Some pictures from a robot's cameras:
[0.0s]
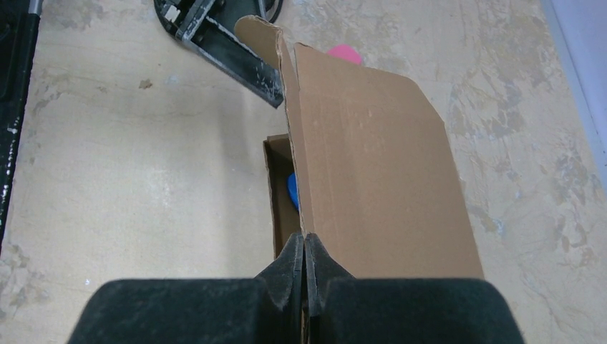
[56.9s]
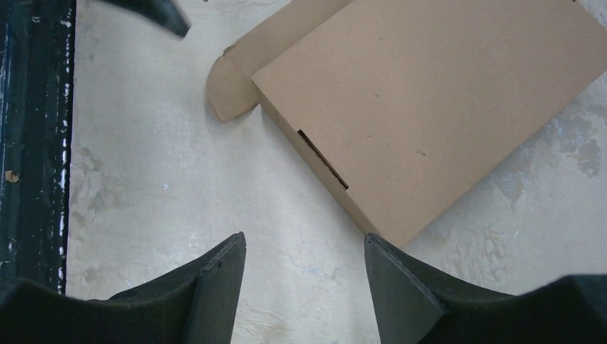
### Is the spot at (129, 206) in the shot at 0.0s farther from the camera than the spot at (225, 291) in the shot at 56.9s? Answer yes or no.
yes

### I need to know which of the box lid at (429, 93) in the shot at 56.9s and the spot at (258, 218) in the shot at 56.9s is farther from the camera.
spot at (258, 218) in the shot at 56.9s

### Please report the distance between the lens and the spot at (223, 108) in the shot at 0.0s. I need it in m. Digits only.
0.388

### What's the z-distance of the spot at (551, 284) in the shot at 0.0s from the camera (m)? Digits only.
0.342

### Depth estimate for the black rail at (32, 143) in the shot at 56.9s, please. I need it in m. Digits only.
0.307

